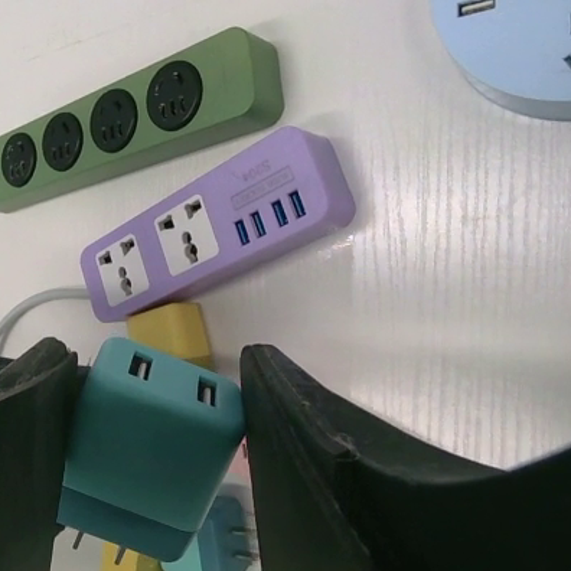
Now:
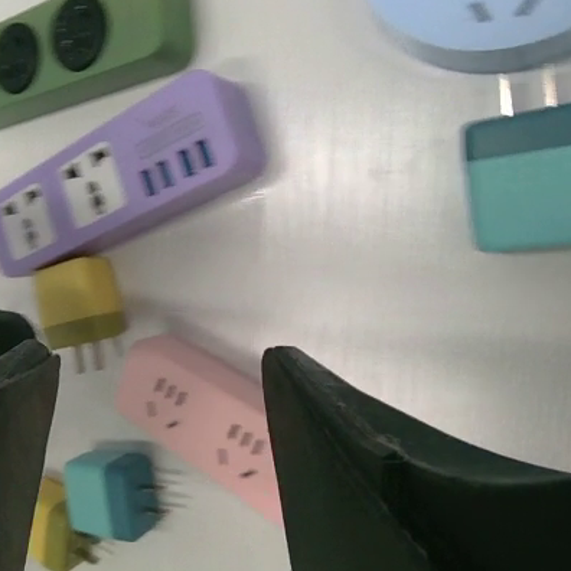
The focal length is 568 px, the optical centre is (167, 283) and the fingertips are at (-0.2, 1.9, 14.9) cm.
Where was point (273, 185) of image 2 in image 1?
[361, 232]
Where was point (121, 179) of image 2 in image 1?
[214, 229]
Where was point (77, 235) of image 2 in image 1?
[171, 282]
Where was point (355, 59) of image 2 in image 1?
[443, 112]
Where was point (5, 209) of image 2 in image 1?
[102, 258]
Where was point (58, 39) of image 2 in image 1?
[154, 102]
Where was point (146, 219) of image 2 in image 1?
[239, 266]
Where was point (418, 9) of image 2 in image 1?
[509, 64]
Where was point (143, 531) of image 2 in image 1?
out of view
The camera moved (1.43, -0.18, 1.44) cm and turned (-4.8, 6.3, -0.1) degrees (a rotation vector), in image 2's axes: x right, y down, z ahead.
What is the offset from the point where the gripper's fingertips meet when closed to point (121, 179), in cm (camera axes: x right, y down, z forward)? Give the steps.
Same point in image 1: (214, 229)
Lens distortion: small
With the camera's turn undone = (214, 229) rotated by (4.8, -6.3, 0.1) degrees = (152, 181)
Shift in x = 152 - 121 = 31 px
Pixels from centre = 152 - 167 = -15 px
Depth = (focal length · move right - pixels from centre · move ahead) / shift = (568 · 1.43 - (-15) · 1.44) / 31 = (812.24 - (-21.6)) / 31 = 833.84 / 31 = 26.9 cm
Right of the camera = (x - centre x) · depth / focal length = (121 - 167) · 26.9 / 568 = -2.2 cm
Down from the camera = (y - centre y) · depth / focal length = (179 - 283) · 26.9 / 568 = -4.9 cm
From the fingertips = (right, down, depth) - fingertips = (-2.2, -4.9, 26.9) - (-0.2, 1.9, 14.9) = (-2.0, -6.8, 12.0) cm
Between the fingers? no
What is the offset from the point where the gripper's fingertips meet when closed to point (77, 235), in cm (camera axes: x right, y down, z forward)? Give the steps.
Same point in image 1: (171, 282)
Lens distortion: small
With the camera's turn undone = (171, 282) rotated by (4.8, -6.3, 0.1) degrees = (108, 234)
Shift in x = 108 - 77 = 31 px
Pixels from centre = 108 - 167 = -59 px
Depth = (focal length · move right - pixels from centre · move ahead) / shift = (568 · 1.43 - (-59) · 1.44) / 31 = (812.24 - (-84.96)) / 31 = 897.2 / 31 = 28.9 cm
Right of the camera = (x - centre x) · depth / focal length = (77 - 167) · 28.9 / 568 = -4.6 cm
Down from the camera = (y - centre y) · depth / focal length = (235 - 283) · 28.9 / 568 = -2.4 cm
From the fingertips = (right, down, depth) - fingertips = (-4.6, -2.4, 28.9) - (-0.2, 1.9, 14.9) = (-4.4, -4.3, 14.0) cm
Between the fingers? no
